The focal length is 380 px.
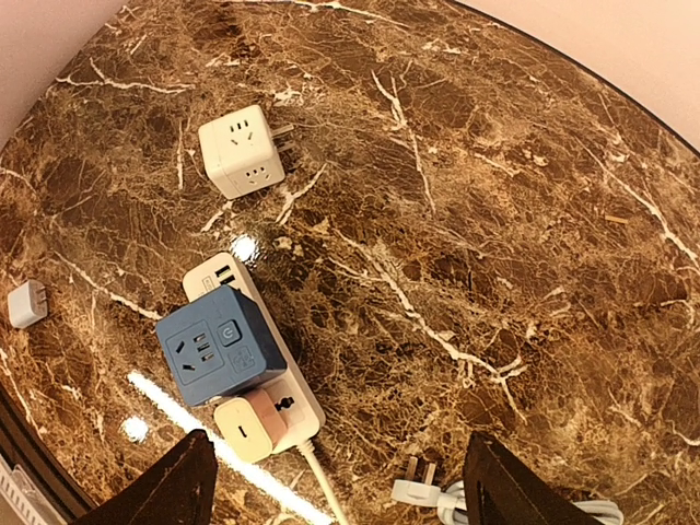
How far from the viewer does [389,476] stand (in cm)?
26.5

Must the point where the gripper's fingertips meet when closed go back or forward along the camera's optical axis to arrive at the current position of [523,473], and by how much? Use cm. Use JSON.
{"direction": "back", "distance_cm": 2.6}

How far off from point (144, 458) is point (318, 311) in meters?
0.21

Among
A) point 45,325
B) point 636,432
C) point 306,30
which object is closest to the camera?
point 636,432

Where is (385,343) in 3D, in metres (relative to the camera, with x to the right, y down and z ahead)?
(0.036, 0.064, 0.292)

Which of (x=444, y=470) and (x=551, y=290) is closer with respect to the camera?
(x=444, y=470)

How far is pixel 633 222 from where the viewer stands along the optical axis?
299 mm

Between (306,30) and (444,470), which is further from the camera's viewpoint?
(306,30)

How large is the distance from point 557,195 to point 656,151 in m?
0.18

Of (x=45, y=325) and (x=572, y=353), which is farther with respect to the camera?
(x=45, y=325)

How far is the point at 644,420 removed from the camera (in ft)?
0.83

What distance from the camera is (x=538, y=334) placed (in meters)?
0.28

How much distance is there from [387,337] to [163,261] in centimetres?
21.4

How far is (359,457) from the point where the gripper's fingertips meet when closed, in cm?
20.6

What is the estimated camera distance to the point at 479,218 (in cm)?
31.2

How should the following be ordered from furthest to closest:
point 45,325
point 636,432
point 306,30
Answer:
point 306,30
point 45,325
point 636,432

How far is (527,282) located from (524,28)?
338 mm

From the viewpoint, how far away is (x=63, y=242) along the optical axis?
34.1 centimetres

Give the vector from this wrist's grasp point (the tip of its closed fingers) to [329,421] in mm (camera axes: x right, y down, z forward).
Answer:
(-8, 74, 187)

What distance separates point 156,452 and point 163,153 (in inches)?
11.64

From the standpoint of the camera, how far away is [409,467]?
266mm

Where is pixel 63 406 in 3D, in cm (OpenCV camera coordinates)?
(-28.5, 14.8, 29.5)

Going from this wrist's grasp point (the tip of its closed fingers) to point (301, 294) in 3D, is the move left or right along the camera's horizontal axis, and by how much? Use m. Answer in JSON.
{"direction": "left", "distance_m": 0.032}

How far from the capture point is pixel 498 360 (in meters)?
0.28

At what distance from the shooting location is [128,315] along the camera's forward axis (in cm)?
31.4

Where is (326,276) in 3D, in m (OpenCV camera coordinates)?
(-0.011, 0.011, 0.309)

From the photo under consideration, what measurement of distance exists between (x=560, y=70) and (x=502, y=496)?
454 millimetres
